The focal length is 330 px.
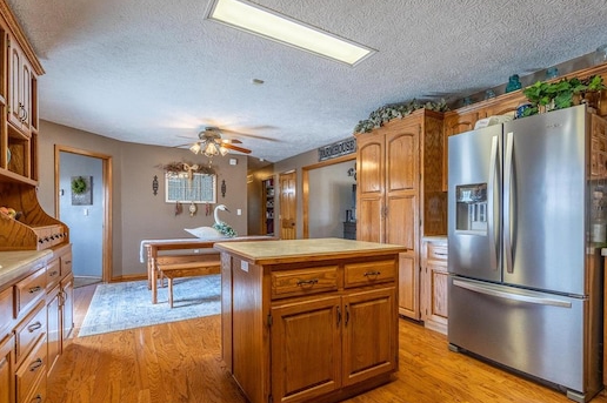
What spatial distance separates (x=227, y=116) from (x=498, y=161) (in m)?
3.07

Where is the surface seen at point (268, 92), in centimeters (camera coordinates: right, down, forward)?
(-33, -107, 333)

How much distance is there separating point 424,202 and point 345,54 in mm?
1543

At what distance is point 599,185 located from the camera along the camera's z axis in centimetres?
196

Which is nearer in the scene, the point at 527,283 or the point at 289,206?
the point at 527,283

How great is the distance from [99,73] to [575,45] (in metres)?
3.74

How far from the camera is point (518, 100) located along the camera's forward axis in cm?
266

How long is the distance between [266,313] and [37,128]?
2487 mm

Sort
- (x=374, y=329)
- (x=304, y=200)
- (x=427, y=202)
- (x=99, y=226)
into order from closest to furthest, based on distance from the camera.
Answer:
(x=374, y=329)
(x=427, y=202)
(x=99, y=226)
(x=304, y=200)

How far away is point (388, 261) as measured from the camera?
2.06 metres

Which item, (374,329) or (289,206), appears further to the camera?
(289,206)

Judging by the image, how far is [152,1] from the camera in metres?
1.96

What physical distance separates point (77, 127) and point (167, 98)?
220 centimetres

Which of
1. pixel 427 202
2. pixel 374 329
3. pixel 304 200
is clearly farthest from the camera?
pixel 304 200

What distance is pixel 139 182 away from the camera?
227 inches

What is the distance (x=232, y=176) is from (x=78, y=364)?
451 cm

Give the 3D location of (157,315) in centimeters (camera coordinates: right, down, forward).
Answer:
(-160, 126, 363)

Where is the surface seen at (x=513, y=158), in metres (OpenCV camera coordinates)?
(1.42, -0.29, 2.18)

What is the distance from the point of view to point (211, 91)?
3301 millimetres

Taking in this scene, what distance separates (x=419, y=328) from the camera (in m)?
3.15

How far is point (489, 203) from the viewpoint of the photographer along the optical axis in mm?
2284

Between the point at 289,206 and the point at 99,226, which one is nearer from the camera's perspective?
the point at 99,226

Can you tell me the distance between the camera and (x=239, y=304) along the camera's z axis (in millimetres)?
1977
